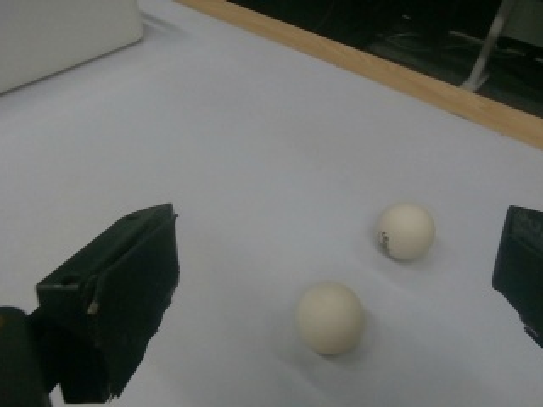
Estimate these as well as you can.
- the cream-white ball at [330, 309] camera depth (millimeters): 200
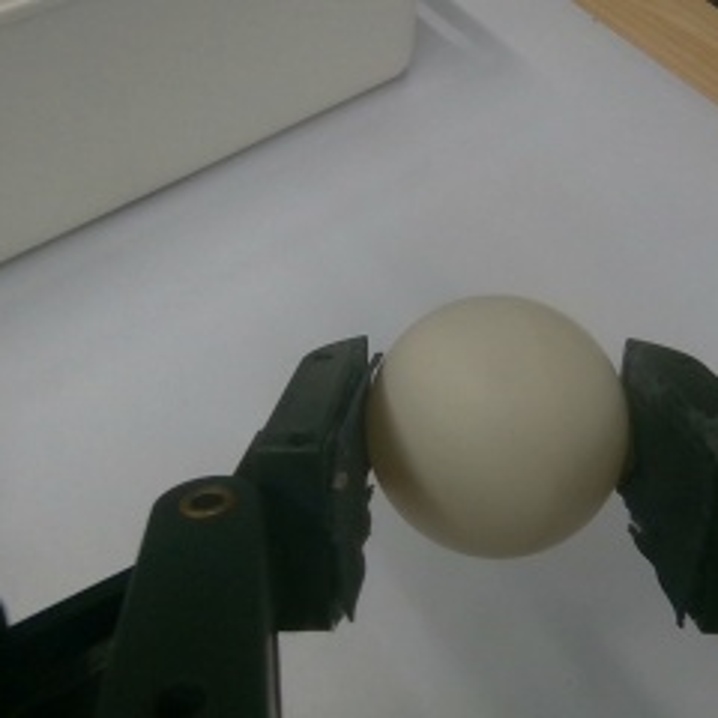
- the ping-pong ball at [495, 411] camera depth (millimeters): 89
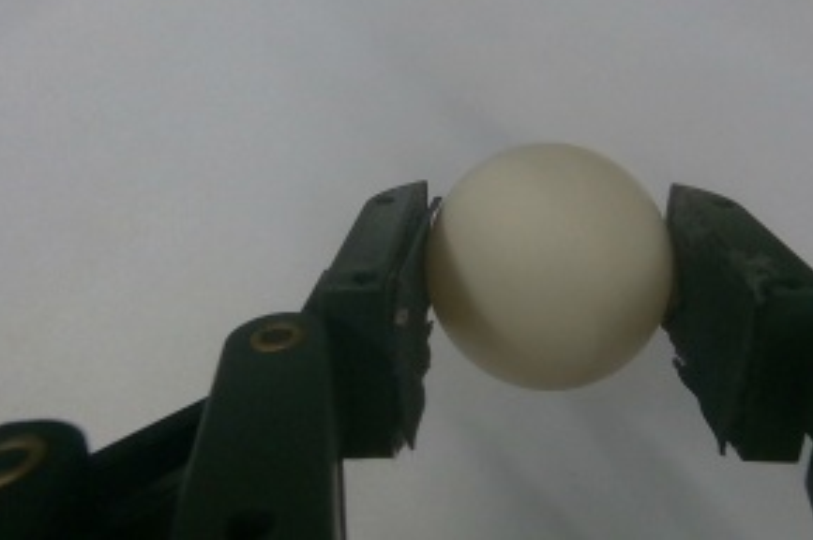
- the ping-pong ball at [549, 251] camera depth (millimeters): 88
